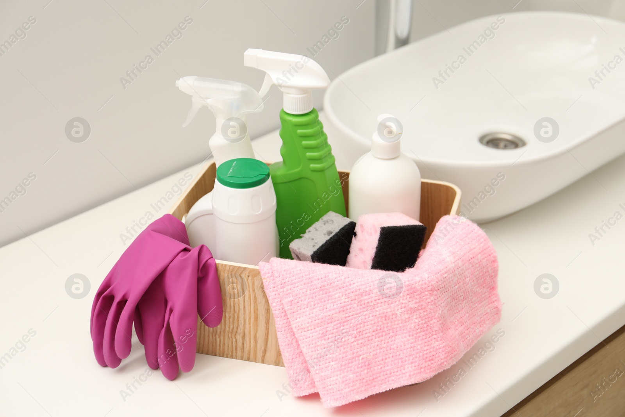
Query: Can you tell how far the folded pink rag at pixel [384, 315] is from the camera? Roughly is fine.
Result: About 90 cm.
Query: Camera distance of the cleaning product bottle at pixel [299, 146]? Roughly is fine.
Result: I'd estimate 102 cm.
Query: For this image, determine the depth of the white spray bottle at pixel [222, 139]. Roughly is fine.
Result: Somewhere near 102 cm.
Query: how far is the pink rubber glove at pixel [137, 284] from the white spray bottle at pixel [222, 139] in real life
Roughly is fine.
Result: Roughly 21 cm in a straight line.
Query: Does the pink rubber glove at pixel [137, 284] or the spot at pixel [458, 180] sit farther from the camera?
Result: The spot at pixel [458, 180] is further away.
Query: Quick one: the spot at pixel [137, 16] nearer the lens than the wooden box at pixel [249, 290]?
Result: Nope
